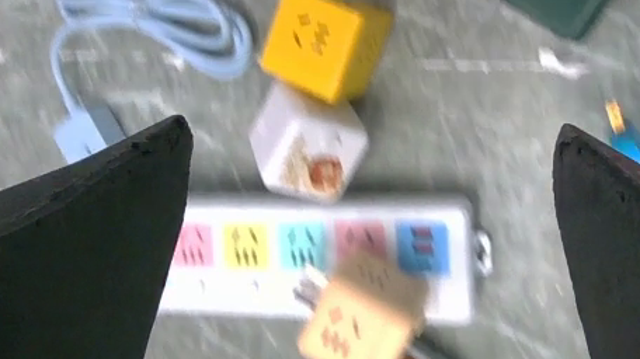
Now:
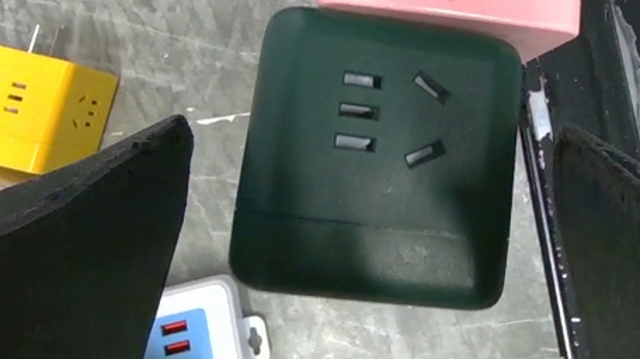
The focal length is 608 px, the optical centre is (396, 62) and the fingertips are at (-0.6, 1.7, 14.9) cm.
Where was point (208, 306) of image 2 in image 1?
[448, 221]
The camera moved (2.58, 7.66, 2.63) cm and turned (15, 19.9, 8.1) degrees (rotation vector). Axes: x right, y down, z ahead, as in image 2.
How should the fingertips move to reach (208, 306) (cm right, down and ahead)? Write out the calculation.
In image 1: (448, 221)
Lens distortion: small
With the camera's turn undone = (448, 221) rotated by (-15, -19.9, -8.1) degrees = (264, 422)
Parallax in y = 422 - 306 = 116 px
Pixels from centre = 422 - 62 = 360 px
Depth = (focal length * move down - pixels from centre * move ahead) / parallax = (608 * 7.66 - 360 * 2.63) / 116 = (4657.28 - 946.8) / 116 = 3710.48 / 116 = 32.0 cm
Right of the camera = (x - centre x) * depth / focal length = (208 - 396) * 32.0 / 608 = -9.9 cm
Down from the camera = (y - centre y) * depth / focal length = (306 - 62) * 32.0 / 608 = 12.8 cm
From the fingertips = (right, down, depth) - fingertips = (-9.9, 12.8, 32.0) - (-0.6, 1.7, 14.9) = (-9.3, 11.1, 17.1) cm
Is that point where the fingertips would close? no
